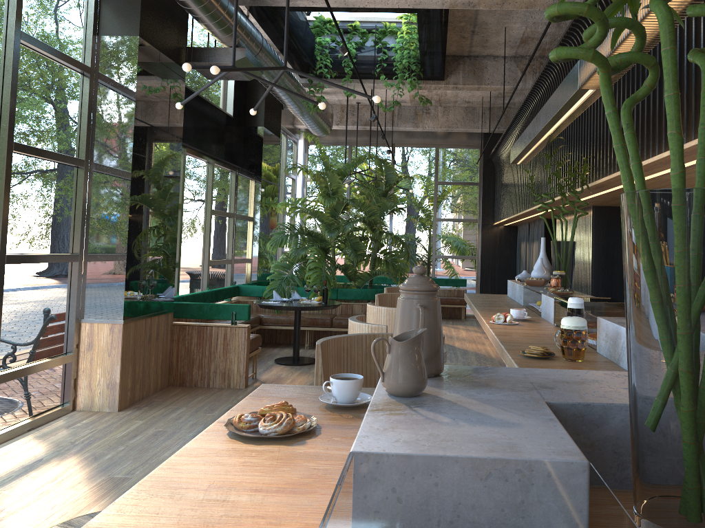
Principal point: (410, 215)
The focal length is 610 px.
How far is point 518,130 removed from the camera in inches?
379

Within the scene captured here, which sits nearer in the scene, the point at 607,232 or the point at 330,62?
the point at 607,232

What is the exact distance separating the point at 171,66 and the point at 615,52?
4.86 meters

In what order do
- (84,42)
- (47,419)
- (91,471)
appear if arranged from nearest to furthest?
(91,471), (47,419), (84,42)

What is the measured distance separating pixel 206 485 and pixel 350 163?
958cm

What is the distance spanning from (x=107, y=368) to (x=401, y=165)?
29.5ft

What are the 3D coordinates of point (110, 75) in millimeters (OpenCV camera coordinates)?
(-2651, -1236, 5391)

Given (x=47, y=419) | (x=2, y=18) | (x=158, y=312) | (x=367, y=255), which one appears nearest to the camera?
(x=2, y=18)

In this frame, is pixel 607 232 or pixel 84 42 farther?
pixel 607 232

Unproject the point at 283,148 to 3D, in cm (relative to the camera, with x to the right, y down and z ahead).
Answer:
(-258, -136, 1236)

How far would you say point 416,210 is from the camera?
13.5 meters

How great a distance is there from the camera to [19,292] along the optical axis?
4584 mm

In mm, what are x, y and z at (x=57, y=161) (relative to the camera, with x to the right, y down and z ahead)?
(-2864, -432, 4953)

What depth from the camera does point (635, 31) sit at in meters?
1.07

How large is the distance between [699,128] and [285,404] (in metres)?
1.06

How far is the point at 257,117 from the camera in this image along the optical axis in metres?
9.40

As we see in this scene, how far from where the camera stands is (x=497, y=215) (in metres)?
12.7

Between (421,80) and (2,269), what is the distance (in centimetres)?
637

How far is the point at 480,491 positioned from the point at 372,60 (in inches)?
345

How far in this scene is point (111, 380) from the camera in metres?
5.23

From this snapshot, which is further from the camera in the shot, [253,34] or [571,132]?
[253,34]

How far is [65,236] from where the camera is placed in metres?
5.13

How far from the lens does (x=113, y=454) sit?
4.19 metres
